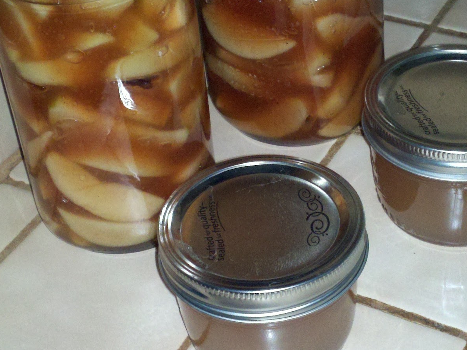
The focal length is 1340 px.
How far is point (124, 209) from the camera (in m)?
0.652
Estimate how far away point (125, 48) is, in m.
0.613
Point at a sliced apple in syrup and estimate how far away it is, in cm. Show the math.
Pixel: (100, 192)
Opposite edges: (47, 168), (154, 215)
Size in the image = √((154 − 47)² + (215 − 168)²) = 117 px
Physical size ≈ 5.6 cm
Depth = focal length × physical size ÷ size in the image = 1340 × 5.6 ÷ 117 = 64.1 cm
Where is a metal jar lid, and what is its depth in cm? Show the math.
Pixel: (261, 238)
Opposite edges: (158, 249), (363, 228)
Size in the image = √((363 − 158)² + (249 − 228)²) = 206 px
Physical size ≈ 9.2 cm
Depth = focal length × physical size ÷ size in the image = 1340 × 9.2 ÷ 206 = 59.8 cm
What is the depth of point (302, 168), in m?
0.630
